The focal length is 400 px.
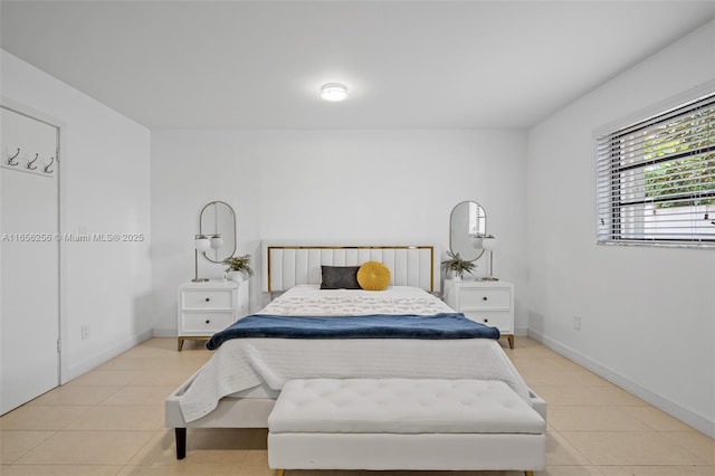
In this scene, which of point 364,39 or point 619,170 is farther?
point 619,170

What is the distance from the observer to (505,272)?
485 centimetres

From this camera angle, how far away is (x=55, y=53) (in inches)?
111

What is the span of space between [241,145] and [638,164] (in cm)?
403

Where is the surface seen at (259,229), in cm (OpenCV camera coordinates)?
(-119, -10, 483)

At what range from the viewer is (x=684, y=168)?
106 inches

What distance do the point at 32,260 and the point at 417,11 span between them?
129 inches

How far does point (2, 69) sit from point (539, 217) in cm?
503

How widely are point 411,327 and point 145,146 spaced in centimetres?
400

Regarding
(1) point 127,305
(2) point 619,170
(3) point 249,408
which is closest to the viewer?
(3) point 249,408

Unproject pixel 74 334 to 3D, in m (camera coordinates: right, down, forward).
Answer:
(-2.48, 0.85, 3.47)

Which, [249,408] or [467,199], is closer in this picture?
[249,408]

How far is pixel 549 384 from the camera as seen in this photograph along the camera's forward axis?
326 centimetres

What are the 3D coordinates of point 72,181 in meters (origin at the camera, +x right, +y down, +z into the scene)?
(-2.49, -0.49, 3.46)

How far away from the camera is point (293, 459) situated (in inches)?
70.8

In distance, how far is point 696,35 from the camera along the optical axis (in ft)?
8.24

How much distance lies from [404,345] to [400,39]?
196 centimetres

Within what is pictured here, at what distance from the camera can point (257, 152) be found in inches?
190

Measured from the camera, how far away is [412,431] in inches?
70.5

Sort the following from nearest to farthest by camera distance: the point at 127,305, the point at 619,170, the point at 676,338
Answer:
1. the point at 676,338
2. the point at 619,170
3. the point at 127,305

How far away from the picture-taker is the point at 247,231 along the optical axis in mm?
4832

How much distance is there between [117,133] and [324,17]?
9.73 ft

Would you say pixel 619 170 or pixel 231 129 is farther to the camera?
pixel 231 129
